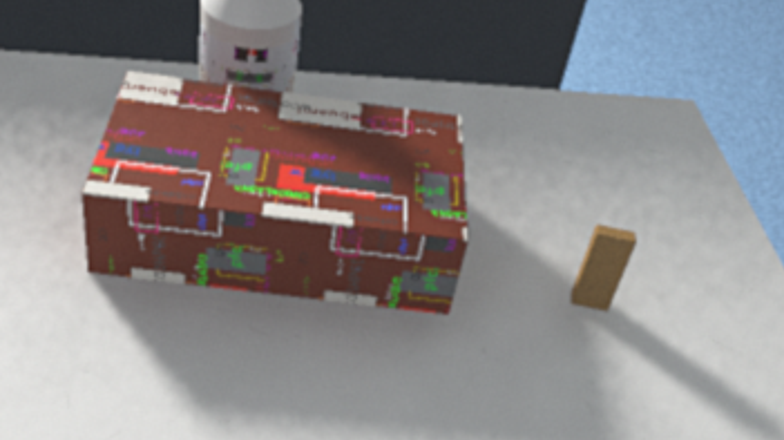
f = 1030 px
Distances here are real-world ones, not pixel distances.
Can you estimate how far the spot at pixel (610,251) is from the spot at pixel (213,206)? 9.3 inches
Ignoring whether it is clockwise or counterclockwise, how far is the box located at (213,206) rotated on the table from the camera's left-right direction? 1°
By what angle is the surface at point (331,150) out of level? 0°
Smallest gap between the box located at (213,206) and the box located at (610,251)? 3.1 inches
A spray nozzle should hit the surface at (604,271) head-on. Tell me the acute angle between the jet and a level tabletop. 0°
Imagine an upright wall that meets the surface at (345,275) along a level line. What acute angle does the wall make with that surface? 0°
